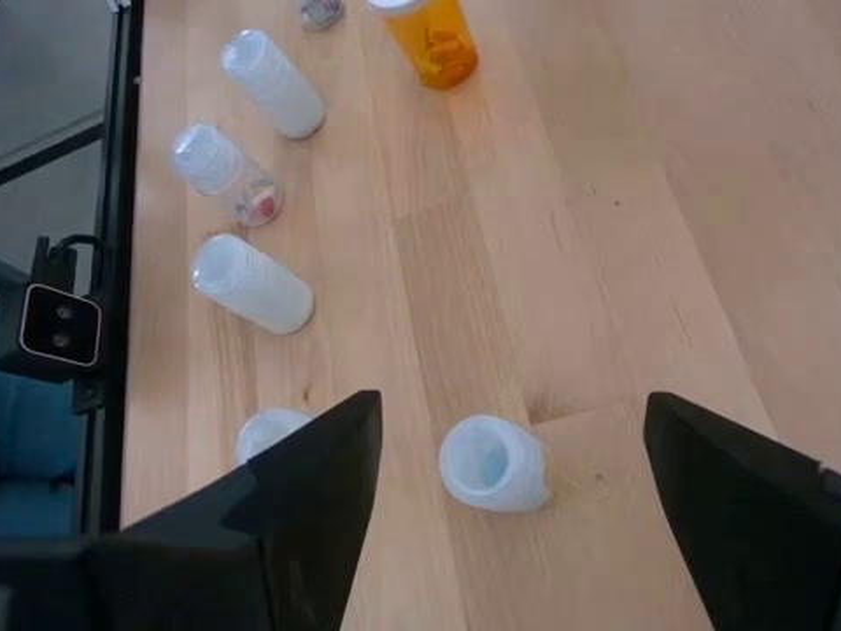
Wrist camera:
The gap from the gripper tips to the vial at (493, 465) is around 9.6 centimetres.
